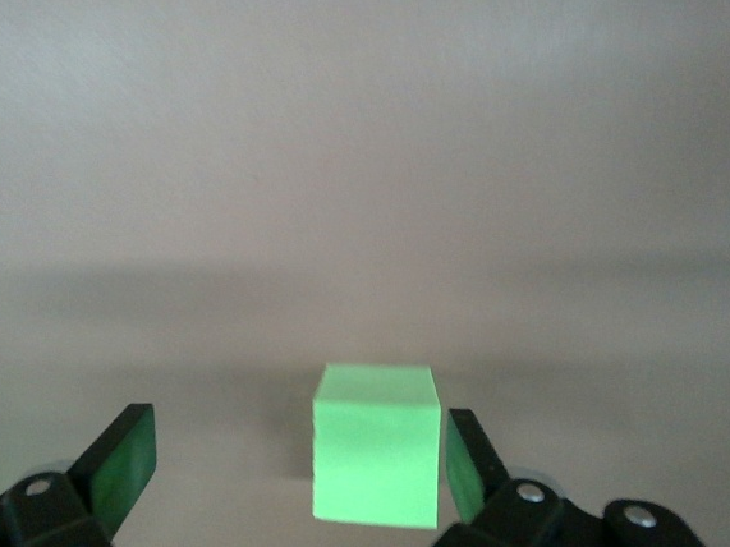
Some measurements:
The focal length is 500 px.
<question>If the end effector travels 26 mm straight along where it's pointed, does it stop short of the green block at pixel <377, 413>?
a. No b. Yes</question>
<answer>b</answer>
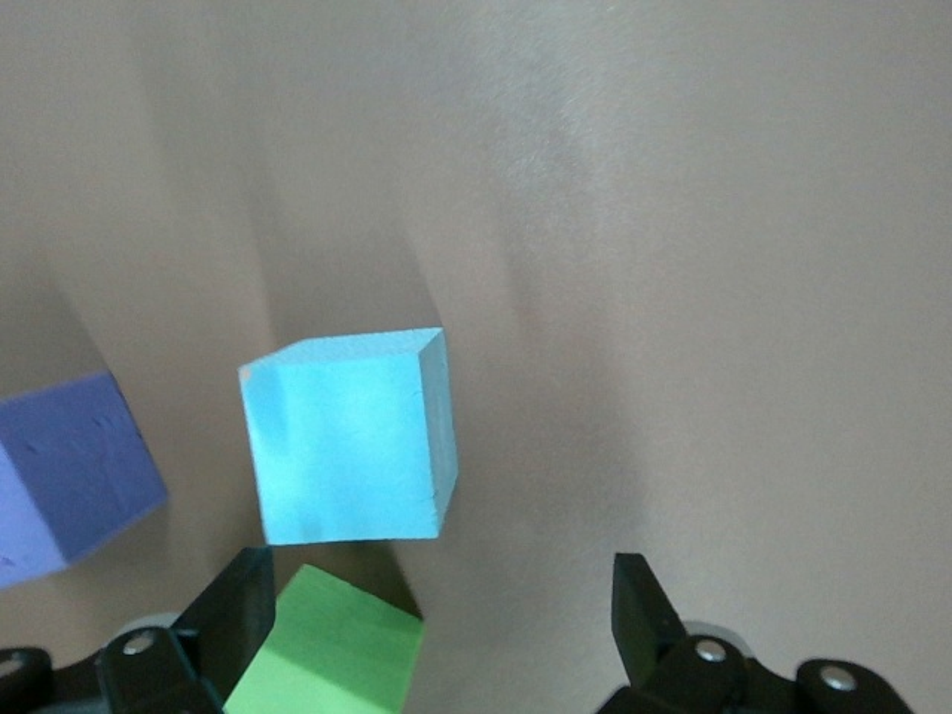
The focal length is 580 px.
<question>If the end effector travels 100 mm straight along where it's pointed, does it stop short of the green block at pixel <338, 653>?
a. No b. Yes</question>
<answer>a</answer>
